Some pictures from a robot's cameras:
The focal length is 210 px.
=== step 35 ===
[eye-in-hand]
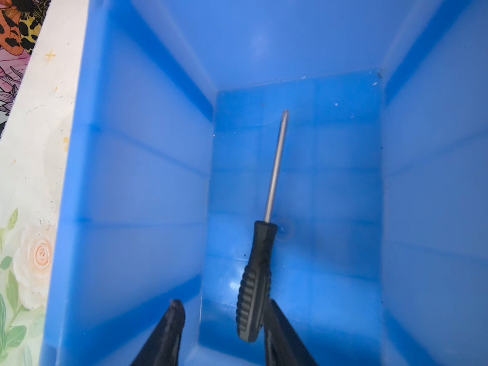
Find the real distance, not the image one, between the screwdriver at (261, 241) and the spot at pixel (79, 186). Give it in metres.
0.109
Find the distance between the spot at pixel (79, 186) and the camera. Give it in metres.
0.071
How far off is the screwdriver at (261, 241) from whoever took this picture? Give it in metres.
0.143
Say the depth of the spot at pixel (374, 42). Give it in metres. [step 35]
0.132
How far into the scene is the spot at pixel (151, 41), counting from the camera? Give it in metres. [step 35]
0.105
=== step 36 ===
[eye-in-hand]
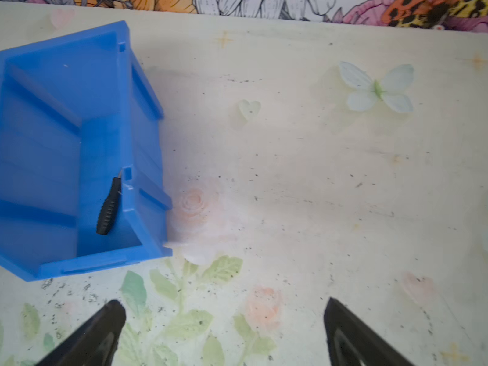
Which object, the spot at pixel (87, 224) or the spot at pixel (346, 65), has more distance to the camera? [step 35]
spot at pixel (346, 65)
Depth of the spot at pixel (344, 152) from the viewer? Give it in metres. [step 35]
0.154
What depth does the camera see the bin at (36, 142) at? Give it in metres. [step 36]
0.220
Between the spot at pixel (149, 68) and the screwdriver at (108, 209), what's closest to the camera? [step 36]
screwdriver at (108, 209)
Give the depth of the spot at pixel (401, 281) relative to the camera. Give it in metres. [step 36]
0.252
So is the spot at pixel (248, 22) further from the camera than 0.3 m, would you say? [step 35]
No.
